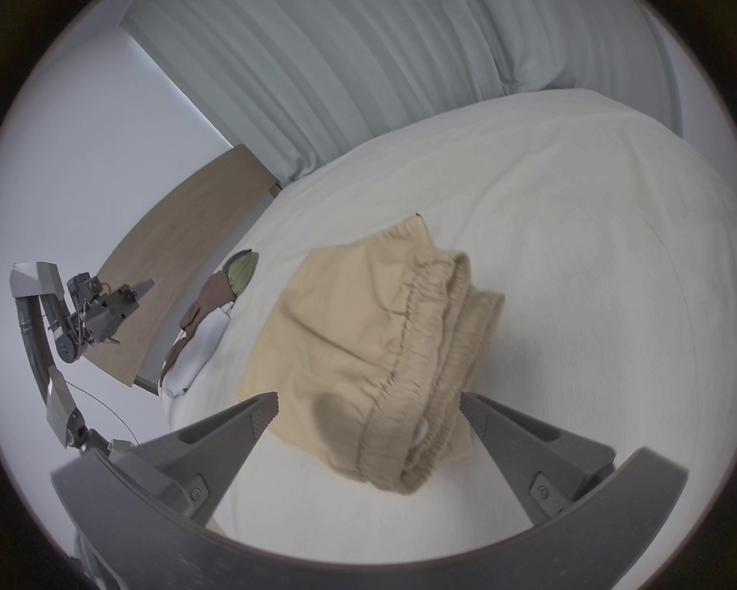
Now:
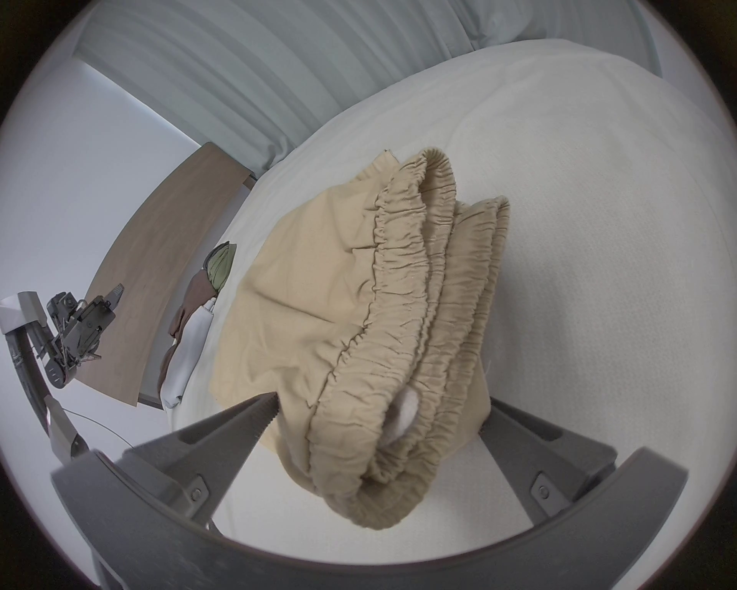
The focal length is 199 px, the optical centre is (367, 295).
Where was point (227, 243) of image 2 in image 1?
[249, 251]
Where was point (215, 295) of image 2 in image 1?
[234, 299]
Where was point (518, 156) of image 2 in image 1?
[523, 245]
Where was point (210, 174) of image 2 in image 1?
[238, 176]
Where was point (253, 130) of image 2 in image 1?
[285, 142]
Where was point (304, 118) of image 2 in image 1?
[335, 138]
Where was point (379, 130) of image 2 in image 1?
[409, 177]
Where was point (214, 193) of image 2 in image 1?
[239, 195]
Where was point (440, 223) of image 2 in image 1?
[455, 305]
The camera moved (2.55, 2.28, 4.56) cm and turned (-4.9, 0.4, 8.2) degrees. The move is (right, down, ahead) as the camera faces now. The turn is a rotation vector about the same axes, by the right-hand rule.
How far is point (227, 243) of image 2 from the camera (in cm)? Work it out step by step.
In image 1: (249, 251)
Lens distortion: too large to triangulate
Depth by eye: about 53.9 cm
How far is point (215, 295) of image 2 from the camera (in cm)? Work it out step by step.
In image 1: (234, 299)
Lens distortion: too large to triangulate
Depth by eye: about 43.3 cm
